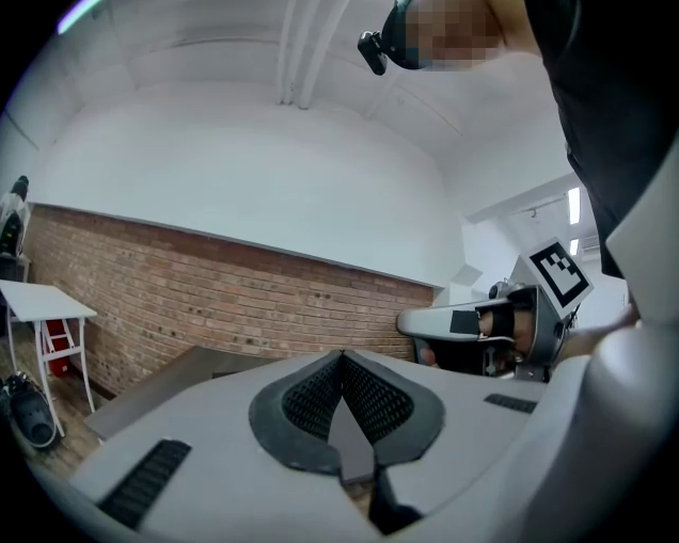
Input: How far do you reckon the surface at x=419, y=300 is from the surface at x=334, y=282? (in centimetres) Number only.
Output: 79.0
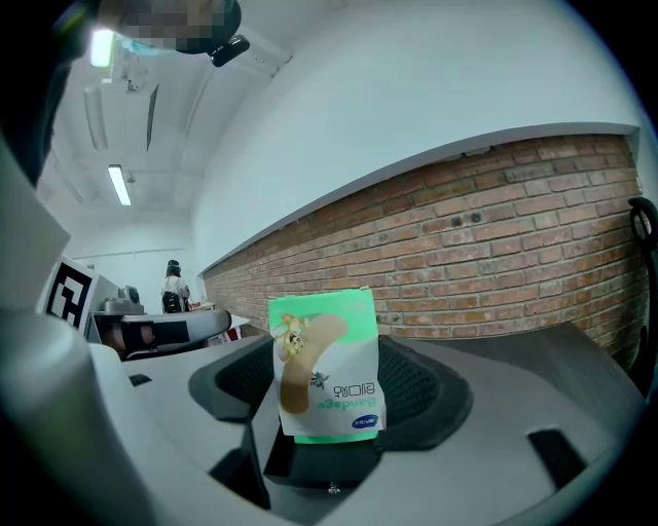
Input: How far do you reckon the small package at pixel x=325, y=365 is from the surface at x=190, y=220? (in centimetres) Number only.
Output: 446.8
